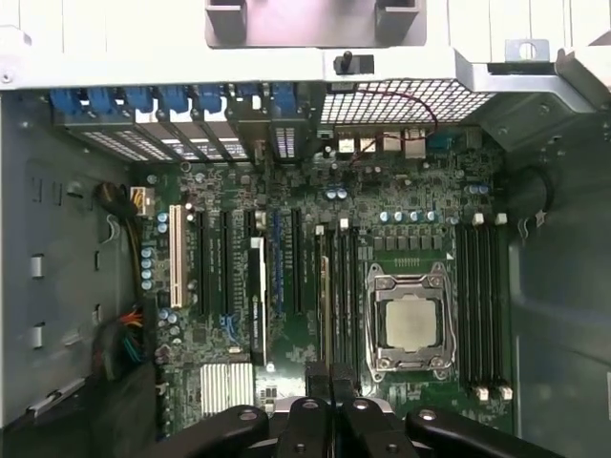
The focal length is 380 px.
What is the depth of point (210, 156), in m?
0.312
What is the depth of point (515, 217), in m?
0.326
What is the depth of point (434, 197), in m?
0.334
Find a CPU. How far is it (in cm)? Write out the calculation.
Location: (411, 319)
Opposite edges: (410, 295), (410, 351)
Apparent size = 351 - 295 = 56 px
Physical size ≈ 4.8 cm
Distance from the camera = focal length × physical size / apparent size = 380 × 4.8 / 56 = 32.6 cm
